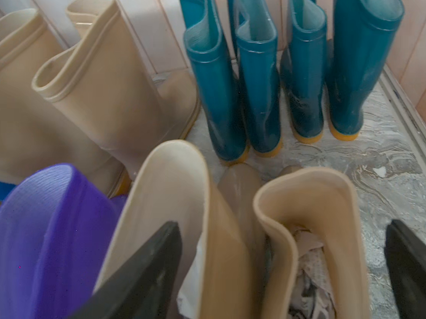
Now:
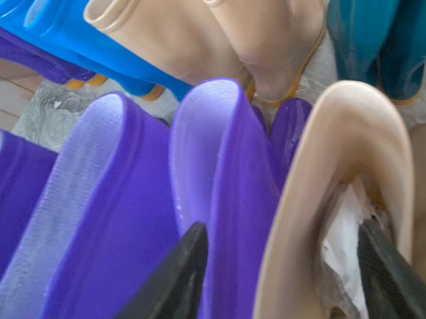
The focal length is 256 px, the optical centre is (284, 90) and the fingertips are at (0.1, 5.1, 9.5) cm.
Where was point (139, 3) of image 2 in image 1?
out of view
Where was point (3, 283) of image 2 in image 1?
out of view
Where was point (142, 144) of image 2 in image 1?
out of view
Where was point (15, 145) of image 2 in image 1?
out of view
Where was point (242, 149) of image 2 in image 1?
[78, 230]
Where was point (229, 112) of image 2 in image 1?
[61, 196]
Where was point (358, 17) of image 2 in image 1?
[204, 92]
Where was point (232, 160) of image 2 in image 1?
[62, 242]
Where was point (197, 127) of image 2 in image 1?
[30, 221]
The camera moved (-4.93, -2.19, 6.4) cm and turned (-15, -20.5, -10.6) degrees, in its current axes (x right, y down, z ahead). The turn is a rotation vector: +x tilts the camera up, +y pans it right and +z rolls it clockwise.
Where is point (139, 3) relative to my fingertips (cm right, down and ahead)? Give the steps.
Same point in image 1: out of view, so can't triangulate
Estimated depth: about 26.0 cm
Right of the camera: about -14.8 cm
Down from the camera: about -8.2 cm
From the fingertips = (right, down, depth) - fingertips = (-14.8, -8.2, 26.0) - (0.1, 5.1, 9.5) = (-14.9, -13.3, 16.5) cm
Between the fingers? no
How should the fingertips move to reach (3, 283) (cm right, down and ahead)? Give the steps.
Same point in image 1: out of view, so can't triangulate
Estimated depth: about 13.9 cm
Right of the camera: about -15.3 cm
Down from the camera: about 9.8 cm
From the fingertips = (right, down, depth) - fingertips = (-15.3, 9.8, 13.9) - (0.1, 5.1, 9.5) = (-15.4, 4.7, 4.4) cm
Between the fingers? no
